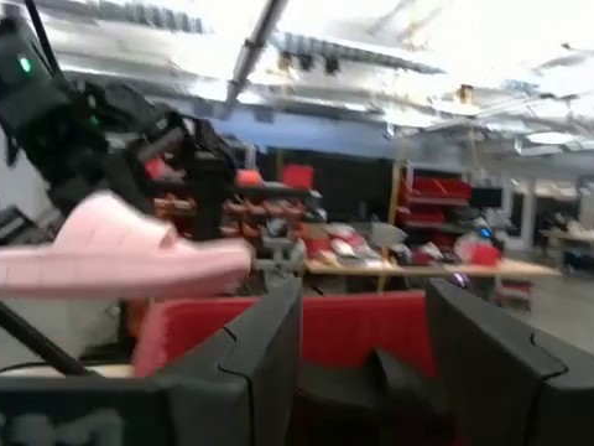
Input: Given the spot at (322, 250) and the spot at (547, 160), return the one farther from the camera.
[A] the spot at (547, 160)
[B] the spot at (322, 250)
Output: A
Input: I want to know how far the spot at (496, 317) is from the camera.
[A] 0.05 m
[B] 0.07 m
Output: B
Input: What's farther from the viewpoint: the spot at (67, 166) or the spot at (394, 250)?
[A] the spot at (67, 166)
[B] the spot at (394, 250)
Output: B
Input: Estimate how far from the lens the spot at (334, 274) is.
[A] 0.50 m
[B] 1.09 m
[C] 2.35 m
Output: C
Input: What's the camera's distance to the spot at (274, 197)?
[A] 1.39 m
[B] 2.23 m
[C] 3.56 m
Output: B
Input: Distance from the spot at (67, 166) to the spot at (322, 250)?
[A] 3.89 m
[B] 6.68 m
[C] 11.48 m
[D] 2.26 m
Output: D
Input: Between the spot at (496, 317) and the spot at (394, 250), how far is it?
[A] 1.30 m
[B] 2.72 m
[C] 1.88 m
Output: B
